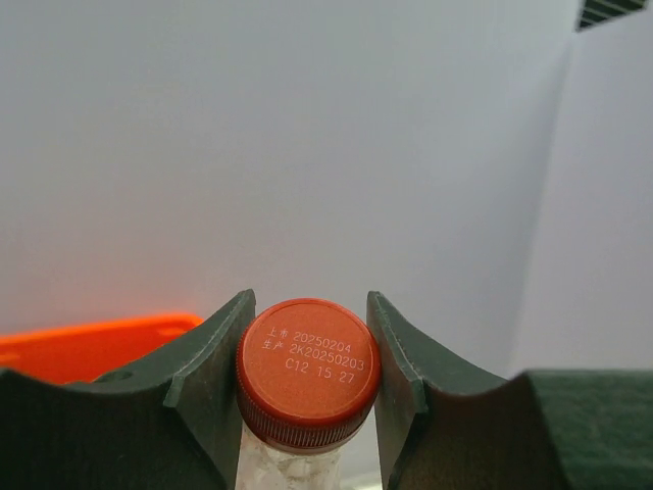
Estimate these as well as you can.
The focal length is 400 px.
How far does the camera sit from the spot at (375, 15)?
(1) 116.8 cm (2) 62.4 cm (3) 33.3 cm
(2)
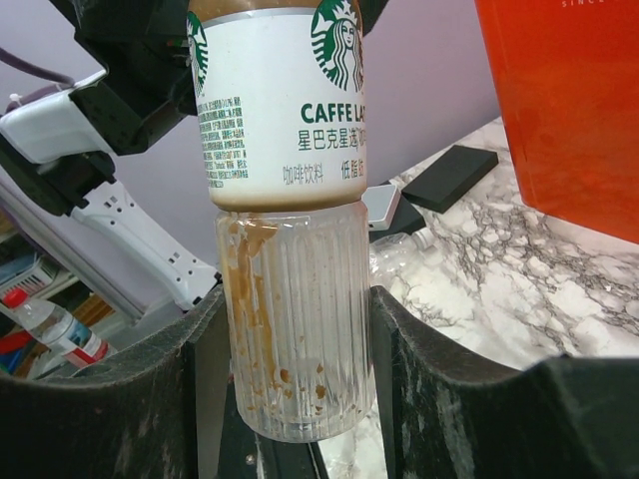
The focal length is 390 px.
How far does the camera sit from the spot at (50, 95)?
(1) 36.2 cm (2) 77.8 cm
(1)
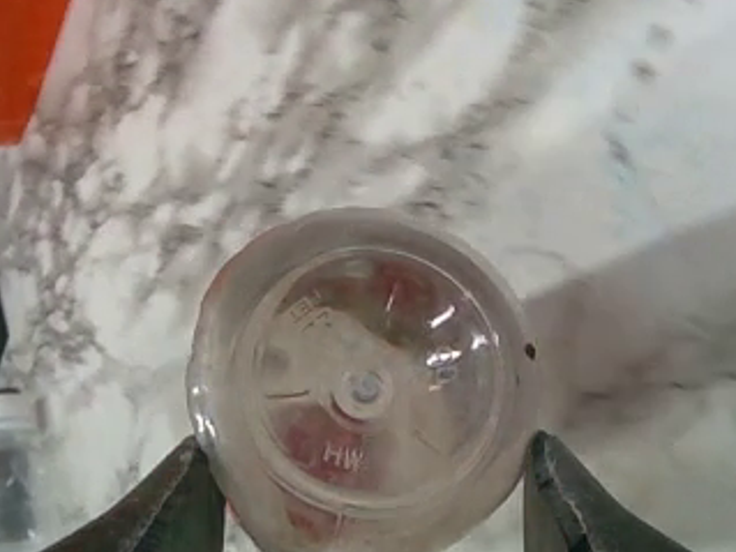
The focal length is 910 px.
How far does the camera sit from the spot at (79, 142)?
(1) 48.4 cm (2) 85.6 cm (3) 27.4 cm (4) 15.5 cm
(1)
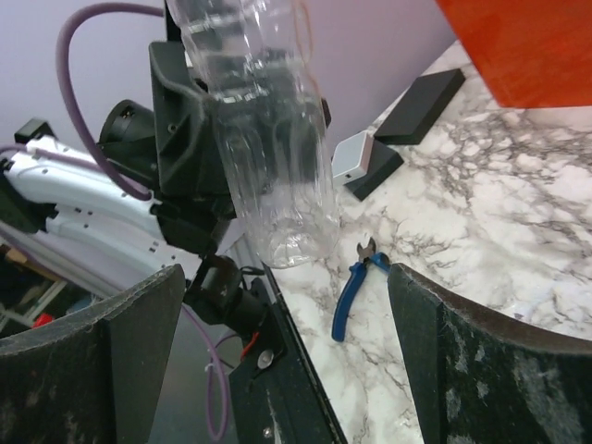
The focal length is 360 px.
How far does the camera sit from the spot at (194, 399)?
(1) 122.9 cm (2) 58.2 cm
(2)
